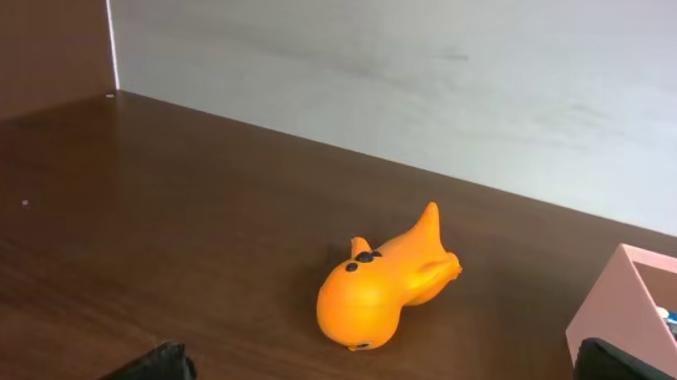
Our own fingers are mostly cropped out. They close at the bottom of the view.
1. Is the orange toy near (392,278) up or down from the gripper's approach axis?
down
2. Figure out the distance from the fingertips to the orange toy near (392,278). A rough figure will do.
~20 cm
